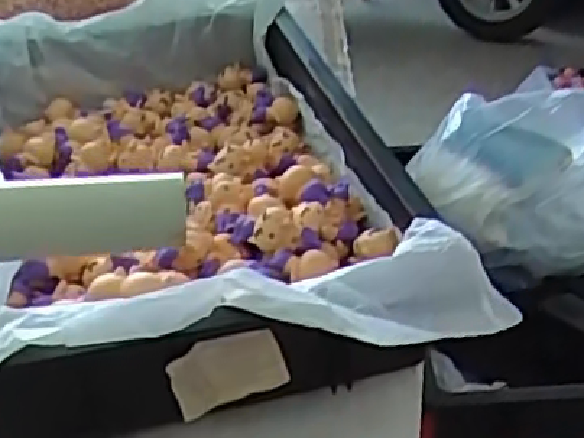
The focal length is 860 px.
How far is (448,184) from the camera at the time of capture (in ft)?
2.869

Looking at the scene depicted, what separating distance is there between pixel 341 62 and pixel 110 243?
72.0cm

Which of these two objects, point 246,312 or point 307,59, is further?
point 307,59

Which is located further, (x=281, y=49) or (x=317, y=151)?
(x=281, y=49)

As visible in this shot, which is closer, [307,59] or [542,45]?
[307,59]

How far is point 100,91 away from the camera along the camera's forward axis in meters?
0.829

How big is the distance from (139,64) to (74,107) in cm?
7.3

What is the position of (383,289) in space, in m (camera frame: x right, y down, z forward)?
(0.052, 0.040, 0.487)

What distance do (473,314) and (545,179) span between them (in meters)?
0.418

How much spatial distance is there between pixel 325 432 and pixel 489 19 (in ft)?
7.098

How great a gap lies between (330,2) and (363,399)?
2.088 ft

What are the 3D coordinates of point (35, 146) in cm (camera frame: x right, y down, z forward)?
(-20.7, -5.8, 71.0)

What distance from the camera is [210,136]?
2.482ft

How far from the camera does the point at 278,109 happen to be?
30.36 inches

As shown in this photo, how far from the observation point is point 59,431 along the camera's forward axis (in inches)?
20.04

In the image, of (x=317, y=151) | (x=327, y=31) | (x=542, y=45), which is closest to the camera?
(x=317, y=151)

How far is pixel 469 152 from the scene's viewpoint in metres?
0.868

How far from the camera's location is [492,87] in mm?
2406

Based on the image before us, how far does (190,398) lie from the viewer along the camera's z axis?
0.503 m

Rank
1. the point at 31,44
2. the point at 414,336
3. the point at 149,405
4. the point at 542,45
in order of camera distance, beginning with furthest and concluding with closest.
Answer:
the point at 542,45
the point at 31,44
the point at 149,405
the point at 414,336

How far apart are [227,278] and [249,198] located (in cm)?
14.1

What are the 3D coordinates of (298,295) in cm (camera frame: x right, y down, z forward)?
(0.4, 4.2, 47.3)

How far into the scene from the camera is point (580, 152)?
0.865 m
